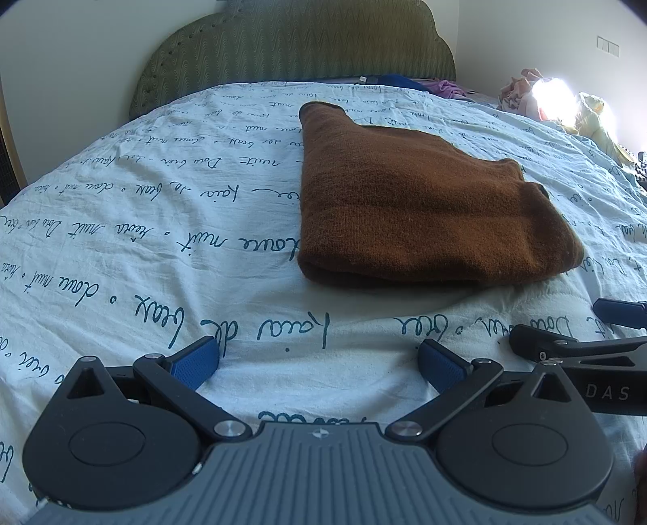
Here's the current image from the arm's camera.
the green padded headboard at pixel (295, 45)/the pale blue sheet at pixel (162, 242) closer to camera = the pale blue sheet
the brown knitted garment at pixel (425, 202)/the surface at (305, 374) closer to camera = the surface at (305, 374)
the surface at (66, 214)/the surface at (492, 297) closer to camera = the surface at (492, 297)
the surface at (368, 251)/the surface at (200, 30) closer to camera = the surface at (368, 251)
